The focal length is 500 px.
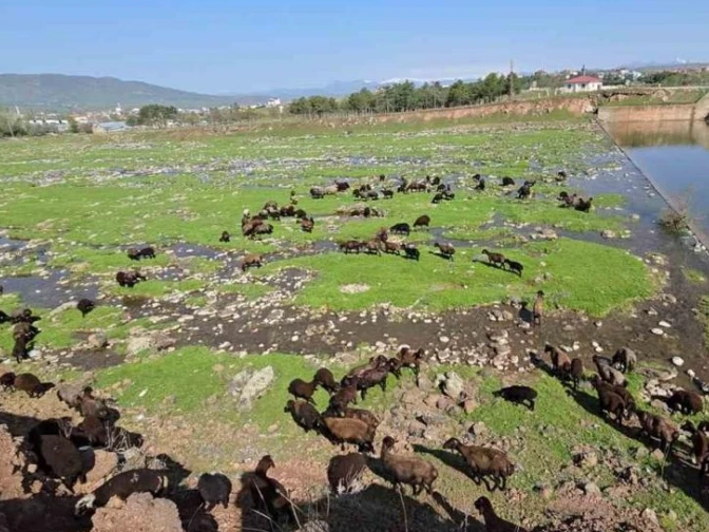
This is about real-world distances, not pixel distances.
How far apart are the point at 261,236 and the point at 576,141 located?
128 feet

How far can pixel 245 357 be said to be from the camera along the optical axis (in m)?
12.3

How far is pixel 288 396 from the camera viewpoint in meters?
10.7

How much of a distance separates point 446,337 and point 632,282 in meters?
6.82

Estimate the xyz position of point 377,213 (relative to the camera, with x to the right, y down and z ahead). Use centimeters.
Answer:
(125, -258, 2481)

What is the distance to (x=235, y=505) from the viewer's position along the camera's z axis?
791 cm

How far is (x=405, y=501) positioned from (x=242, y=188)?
97.3ft

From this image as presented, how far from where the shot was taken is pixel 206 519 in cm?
758

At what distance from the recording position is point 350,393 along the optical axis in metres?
10.1

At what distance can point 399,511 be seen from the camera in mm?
7556

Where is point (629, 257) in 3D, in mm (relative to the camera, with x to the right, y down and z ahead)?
(9966, -335, 16700)

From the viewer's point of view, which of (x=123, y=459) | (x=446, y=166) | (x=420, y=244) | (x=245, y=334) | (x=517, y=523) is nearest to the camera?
(x=517, y=523)

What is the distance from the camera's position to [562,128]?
6093 cm

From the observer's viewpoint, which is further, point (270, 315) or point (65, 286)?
point (65, 286)

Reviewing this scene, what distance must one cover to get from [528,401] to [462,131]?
61.6 meters

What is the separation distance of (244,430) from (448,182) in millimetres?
25806

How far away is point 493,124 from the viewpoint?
69.8m

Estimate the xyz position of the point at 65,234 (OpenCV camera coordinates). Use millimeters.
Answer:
(-12915, -1442, 25943)

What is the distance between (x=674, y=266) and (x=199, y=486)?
16016 millimetres

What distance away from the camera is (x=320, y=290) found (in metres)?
15.8

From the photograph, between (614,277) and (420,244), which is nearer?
(614,277)

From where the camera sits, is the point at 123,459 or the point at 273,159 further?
the point at 273,159

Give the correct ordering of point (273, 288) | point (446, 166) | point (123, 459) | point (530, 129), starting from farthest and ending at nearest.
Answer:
point (530, 129)
point (446, 166)
point (273, 288)
point (123, 459)
